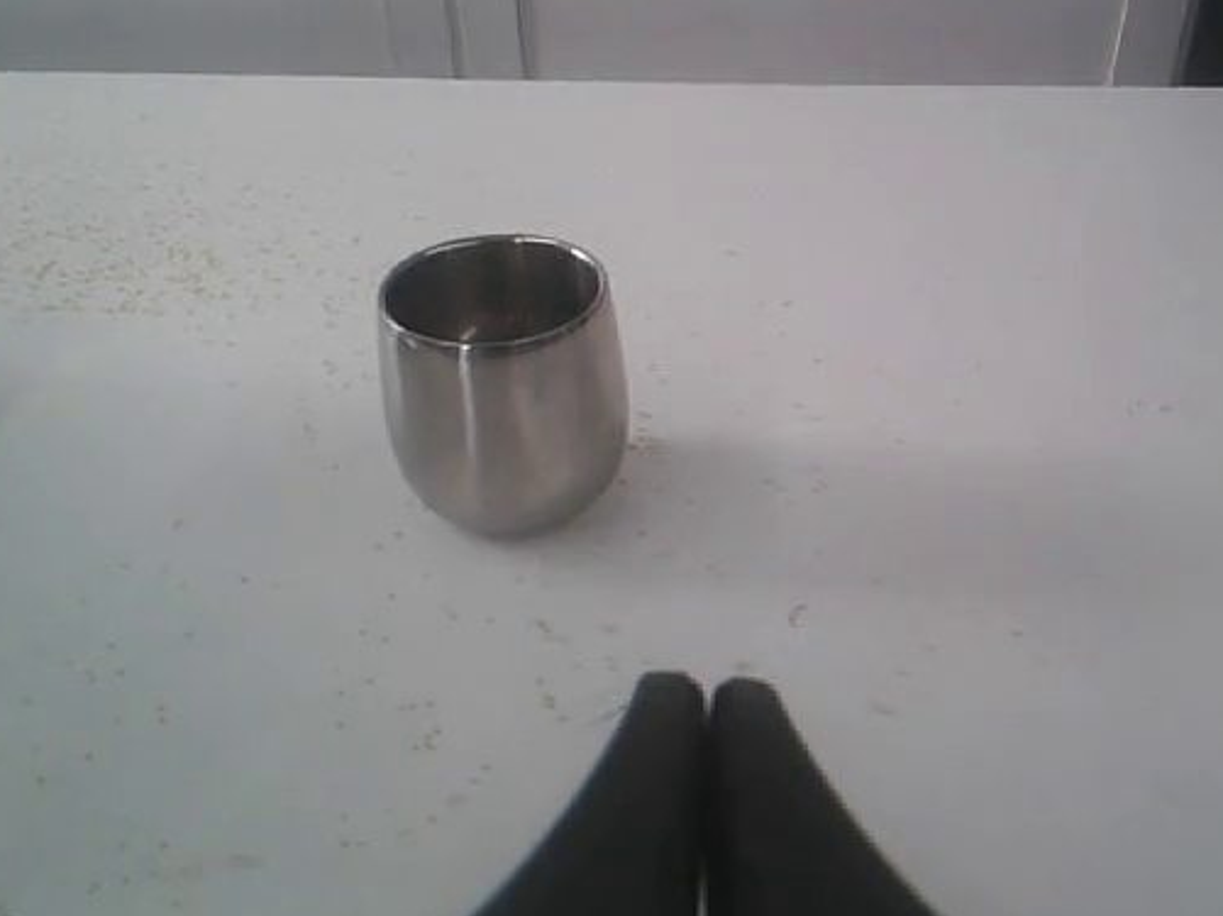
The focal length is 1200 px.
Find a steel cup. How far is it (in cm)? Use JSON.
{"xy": [504, 389], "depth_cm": 35.2}
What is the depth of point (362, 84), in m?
0.719
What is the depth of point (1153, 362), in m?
0.465
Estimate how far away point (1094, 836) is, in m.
0.298
